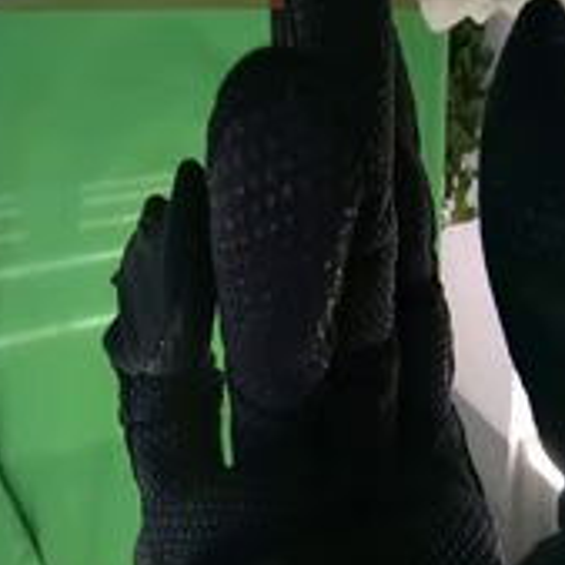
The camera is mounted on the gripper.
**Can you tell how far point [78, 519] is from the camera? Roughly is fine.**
Roughly 4 feet from the viewpoint.

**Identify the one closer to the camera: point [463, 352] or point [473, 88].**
That would be point [473, 88].

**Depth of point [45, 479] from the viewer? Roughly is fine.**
Roughly 4 feet.

